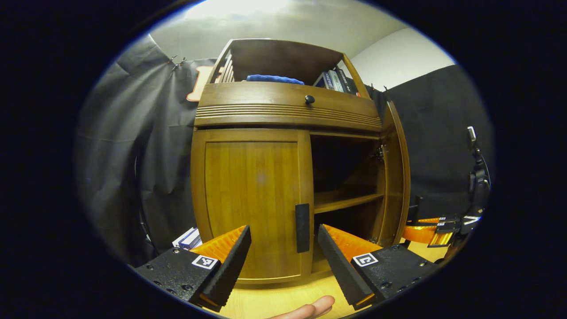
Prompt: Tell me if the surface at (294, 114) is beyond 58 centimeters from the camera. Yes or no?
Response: No.

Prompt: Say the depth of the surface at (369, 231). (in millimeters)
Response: The estimated depth of the surface at (369, 231) from the camera is 410 millimeters.

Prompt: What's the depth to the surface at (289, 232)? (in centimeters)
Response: Along the camera's viewing axis, the surface at (289, 232) is 28.5 centimeters out.

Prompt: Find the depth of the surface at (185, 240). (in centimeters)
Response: From where the picture was taken, the surface at (185, 240) is about 24.3 centimeters away.

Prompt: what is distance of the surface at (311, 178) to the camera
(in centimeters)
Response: The estimated depth of the surface at (311, 178) from the camera is 30.8 centimeters.

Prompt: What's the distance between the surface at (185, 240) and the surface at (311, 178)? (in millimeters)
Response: A straight line from the surface at (185, 240) to the surface at (311, 178) would be 368 millimeters long.

